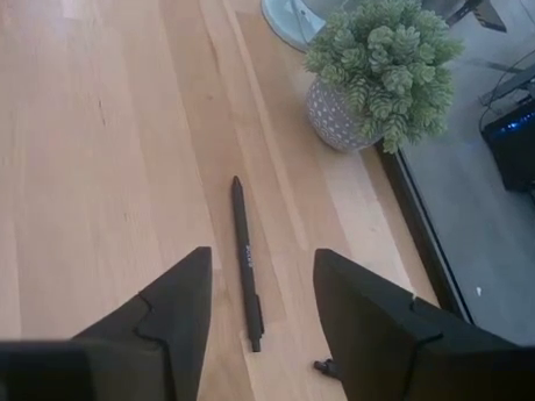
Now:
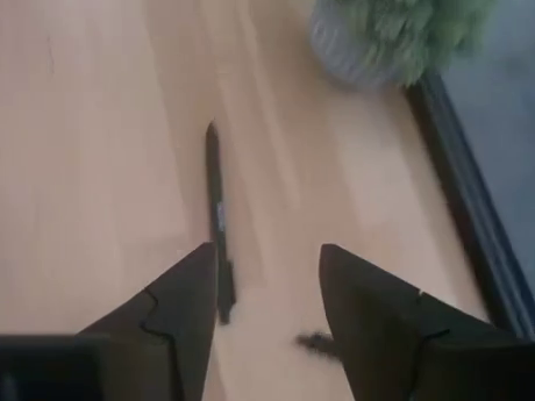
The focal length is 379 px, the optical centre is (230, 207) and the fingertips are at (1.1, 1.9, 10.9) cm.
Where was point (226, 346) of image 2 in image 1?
[257, 372]
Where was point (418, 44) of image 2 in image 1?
[401, 123]
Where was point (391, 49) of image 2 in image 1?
[381, 125]
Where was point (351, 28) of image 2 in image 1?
[350, 107]
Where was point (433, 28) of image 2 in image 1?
[412, 112]
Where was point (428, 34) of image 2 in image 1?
[409, 116]
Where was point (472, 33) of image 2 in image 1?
[438, 118]
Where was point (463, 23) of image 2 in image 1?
[433, 111]
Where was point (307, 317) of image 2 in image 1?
[319, 347]
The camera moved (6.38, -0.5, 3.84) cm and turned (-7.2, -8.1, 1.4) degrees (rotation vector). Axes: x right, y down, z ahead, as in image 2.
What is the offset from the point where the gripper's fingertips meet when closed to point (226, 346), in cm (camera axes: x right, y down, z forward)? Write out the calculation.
Match in image 1: (257, 372)
Lens distortion: small
With the camera's turn undone = (257, 372) rotated by (7.2, 8.1, -1.4) degrees = (313, 319)
Disparity in x = 313 - 226 = 87 px
Pixels from centre = 313 - 230 = 83 px
Depth = (focal length × move right - pixels from centre × move ahead) / disparity = (379 × 6.38 - 83 × 3.84) / 87 = (2418.02 - 318.72) / 87 = 2099.3 / 87 = 24.1 cm
Right of the camera = (x - centre x) × depth / focal length = (226 - 230) × 24.1 / 379 = -0.3 cm
Down from the camera = (y - centre y) × depth / focal length = (346 - 207) × 24.1 / 379 = 8.8 cm
Offset = (right, down, depth) - fingertips = (-0.3, 8.8, 24.1) - (1.1, 1.9, 10.9) = (-1.4, 6.9, 13.2) cm
Between the fingers? no
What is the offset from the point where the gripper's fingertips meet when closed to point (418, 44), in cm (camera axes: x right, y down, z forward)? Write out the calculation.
Match in image 1: (401, 123)
Lens distortion: small
With the camera's turn undone = (401, 123) rotated by (7.2, 8.1, -1.4) degrees = (476, 57)
Disparity in x = 476 - 418 = 58 px
Pixels from centre = 476 - 230 = 246 px
Depth = (focal length × move right - pixels from centre × move ahead) / disparity = (379 × 6.38 - 246 × 3.84) / 58 = (2418.02 - 944.64) / 58 = 1473.38 / 58 = 25.4 cm
Right of the camera ≈ 12.7 cm
Down from the camera ≈ -11.1 cm
Offset = (right, down, depth) - fingertips = (12.7, -11.1, 25.4) - (1.1, 1.9, 10.9) = (11.6, -13.0, 14.5) cm
Between the fingers? no
